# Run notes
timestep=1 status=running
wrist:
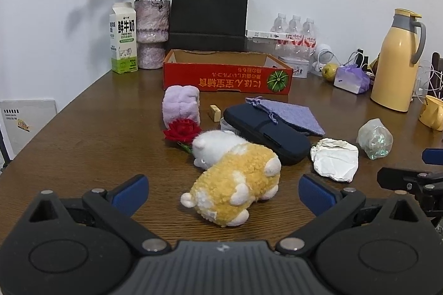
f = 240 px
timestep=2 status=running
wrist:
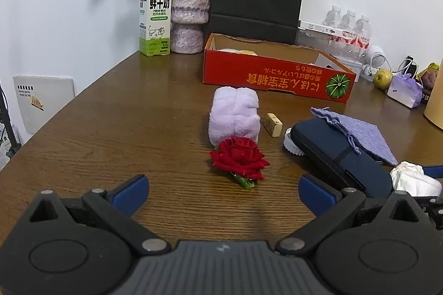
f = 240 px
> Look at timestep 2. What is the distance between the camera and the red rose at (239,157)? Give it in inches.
8.9 in.
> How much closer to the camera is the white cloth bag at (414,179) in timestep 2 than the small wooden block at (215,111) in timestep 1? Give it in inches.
8.2 in.
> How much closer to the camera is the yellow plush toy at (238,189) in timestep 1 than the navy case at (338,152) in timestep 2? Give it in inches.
1.4 in.
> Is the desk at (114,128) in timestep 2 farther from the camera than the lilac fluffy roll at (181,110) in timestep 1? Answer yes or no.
No.
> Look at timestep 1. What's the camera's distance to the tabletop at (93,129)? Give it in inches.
14.5 in.
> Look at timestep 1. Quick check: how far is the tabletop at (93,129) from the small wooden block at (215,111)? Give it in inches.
8.8 in.
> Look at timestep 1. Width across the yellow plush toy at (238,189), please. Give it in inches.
2.0 in.
